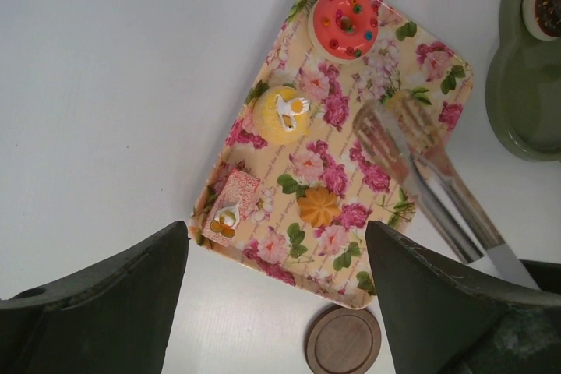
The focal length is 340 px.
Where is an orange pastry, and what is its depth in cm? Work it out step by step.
Position in the image: (319, 206)
Endpoints: (300, 210), (337, 202)
Span in pixels = sqrt((337 - 300)^2 + (210 - 202)^2) = 38 px
True span ≈ 3.8 cm
Depth = focal length * true span / span in pixels = 340 * 3.8 / 38 = 34.0 cm
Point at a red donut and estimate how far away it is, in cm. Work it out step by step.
Position in the image: (341, 19)
Endpoints: (308, 31), (377, 31)
Span in pixels = 377 - 308 = 69 px
True span ≈ 6.4 cm
Depth = focal length * true span / span in pixels = 340 * 6.4 / 69 = 31.5 cm
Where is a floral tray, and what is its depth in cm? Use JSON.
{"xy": [314, 257], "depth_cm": 35.0}
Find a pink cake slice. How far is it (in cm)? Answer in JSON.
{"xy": [238, 191], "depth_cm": 29.2}
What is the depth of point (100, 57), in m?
0.29
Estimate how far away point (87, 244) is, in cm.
30.0
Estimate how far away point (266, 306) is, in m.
0.35
